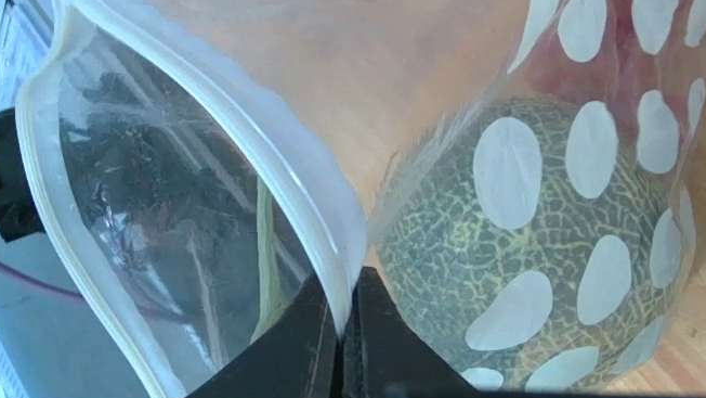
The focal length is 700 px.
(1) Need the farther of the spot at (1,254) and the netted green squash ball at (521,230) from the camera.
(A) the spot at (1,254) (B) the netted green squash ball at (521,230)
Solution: A
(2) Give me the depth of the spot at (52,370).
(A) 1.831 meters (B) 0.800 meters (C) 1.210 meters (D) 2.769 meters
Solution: B
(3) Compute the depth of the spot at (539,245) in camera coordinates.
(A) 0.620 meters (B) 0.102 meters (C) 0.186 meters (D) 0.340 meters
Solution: C
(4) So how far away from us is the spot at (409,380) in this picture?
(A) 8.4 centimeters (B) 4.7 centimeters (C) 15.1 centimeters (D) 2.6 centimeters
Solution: A
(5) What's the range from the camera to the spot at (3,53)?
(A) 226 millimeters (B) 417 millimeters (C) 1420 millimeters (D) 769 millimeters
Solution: D
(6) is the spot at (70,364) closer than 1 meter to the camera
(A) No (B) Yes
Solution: B
